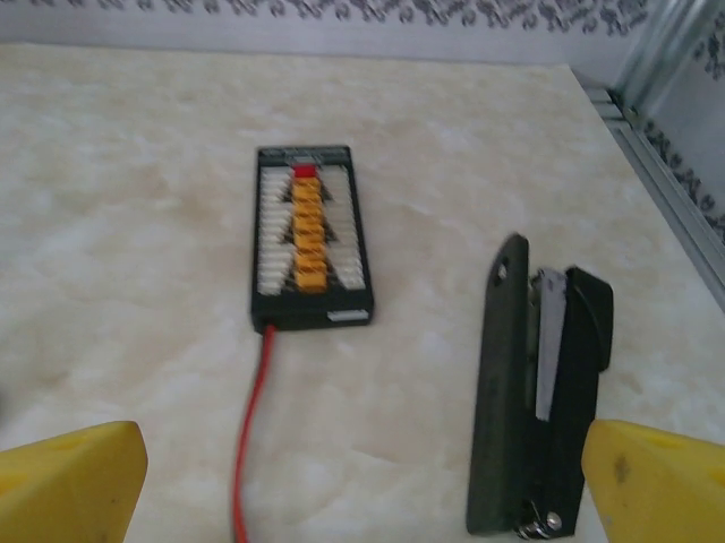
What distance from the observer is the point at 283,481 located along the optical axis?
0.655ft

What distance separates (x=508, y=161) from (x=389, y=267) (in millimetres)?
153

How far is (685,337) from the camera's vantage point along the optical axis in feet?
0.86

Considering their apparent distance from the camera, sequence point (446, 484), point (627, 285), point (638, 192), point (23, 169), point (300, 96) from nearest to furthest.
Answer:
point (446, 484) < point (627, 285) < point (23, 169) < point (638, 192) < point (300, 96)

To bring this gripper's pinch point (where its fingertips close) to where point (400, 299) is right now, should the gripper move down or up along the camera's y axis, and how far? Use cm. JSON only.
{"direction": "up", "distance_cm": 2.2}

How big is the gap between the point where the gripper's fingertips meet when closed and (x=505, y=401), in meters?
0.12

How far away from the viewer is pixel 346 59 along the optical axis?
44.0 centimetres

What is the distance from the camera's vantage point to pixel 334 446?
211 mm

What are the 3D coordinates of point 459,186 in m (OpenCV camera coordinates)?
(0.072, -0.068, 0.333)

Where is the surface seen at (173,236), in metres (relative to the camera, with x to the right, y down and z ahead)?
(-0.121, -0.025, 0.284)

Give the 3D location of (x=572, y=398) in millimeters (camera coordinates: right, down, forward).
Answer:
(97, 57, 204)

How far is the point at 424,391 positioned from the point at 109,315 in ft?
0.58

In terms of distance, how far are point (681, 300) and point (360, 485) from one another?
0.758 feet

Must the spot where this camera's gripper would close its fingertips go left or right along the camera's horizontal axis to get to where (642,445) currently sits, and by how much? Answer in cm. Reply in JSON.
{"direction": "right", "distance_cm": 4.8}

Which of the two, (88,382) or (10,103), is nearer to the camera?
(88,382)

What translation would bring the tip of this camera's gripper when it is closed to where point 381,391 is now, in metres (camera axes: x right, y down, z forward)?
(0.009, 0.024, 0.136)

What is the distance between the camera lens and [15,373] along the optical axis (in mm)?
222

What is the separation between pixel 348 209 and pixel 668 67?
38.0 centimetres

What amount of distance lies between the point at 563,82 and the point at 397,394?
38.1 centimetres

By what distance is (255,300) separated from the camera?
9.35 inches

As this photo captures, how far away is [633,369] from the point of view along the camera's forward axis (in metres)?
0.25

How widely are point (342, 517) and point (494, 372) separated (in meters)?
0.10

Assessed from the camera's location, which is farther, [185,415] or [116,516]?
[185,415]

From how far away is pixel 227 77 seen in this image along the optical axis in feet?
1.33

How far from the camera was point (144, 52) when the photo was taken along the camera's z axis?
42.5 cm

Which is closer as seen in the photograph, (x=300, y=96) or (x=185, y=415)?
(x=185, y=415)

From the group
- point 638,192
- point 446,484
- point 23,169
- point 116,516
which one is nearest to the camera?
point 116,516
